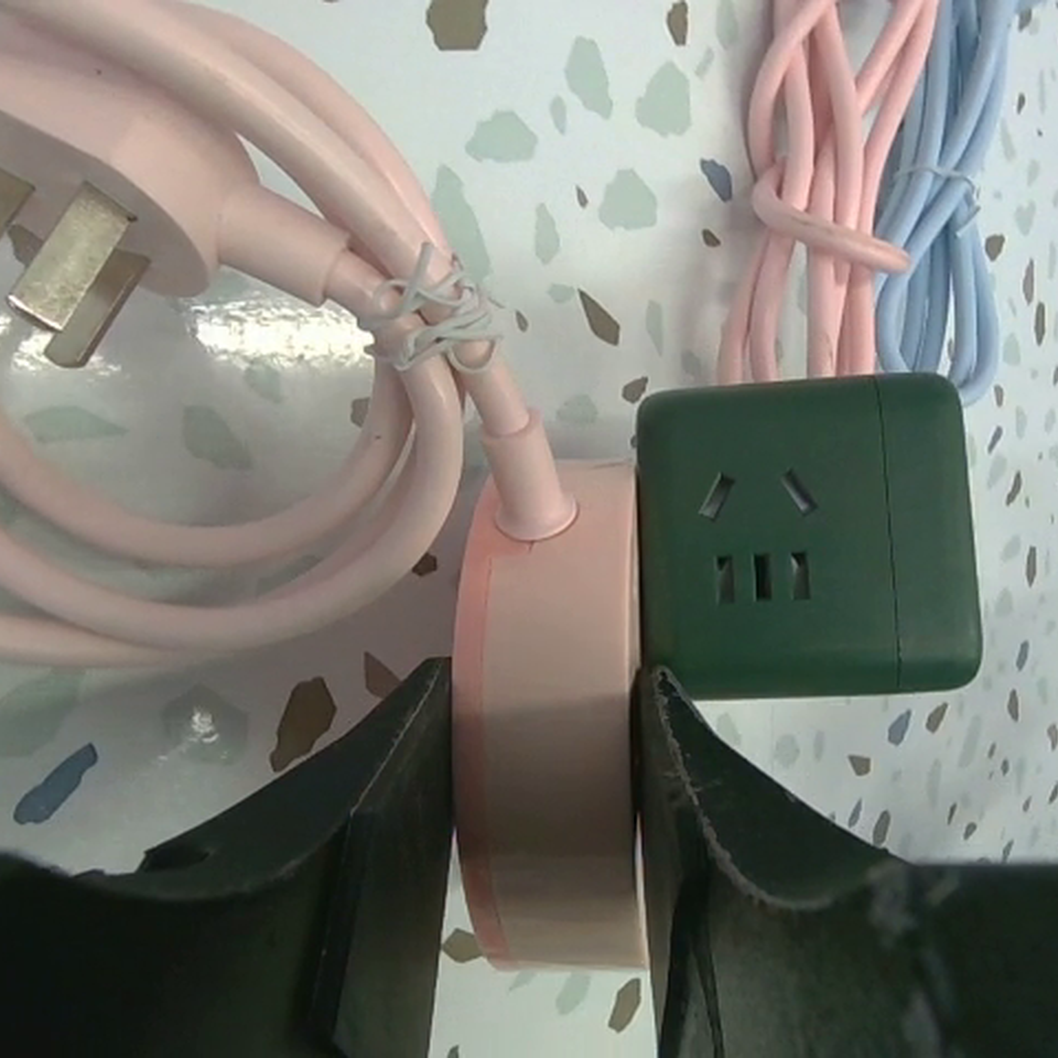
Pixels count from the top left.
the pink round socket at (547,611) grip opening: 0.03 m
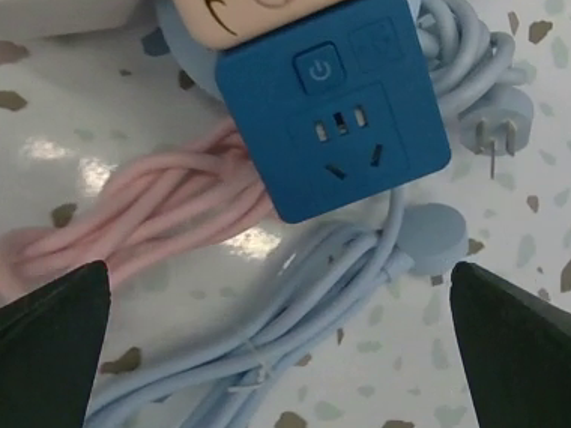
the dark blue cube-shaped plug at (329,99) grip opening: 0.06 m
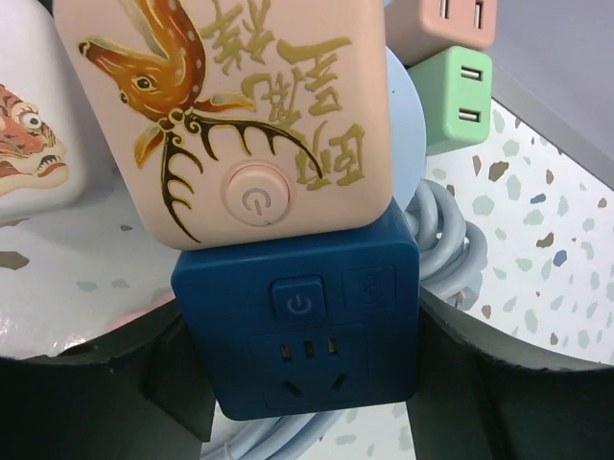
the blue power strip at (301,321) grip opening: 0.06 m
